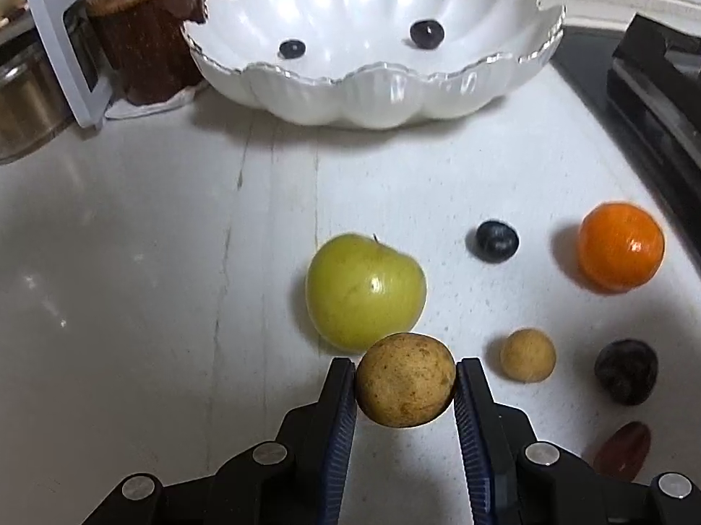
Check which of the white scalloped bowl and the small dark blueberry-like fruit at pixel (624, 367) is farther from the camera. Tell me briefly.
I think the white scalloped bowl.

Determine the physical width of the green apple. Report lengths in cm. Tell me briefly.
Roughly 4.6 cm.

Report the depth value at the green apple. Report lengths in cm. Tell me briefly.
Around 15.8 cm.

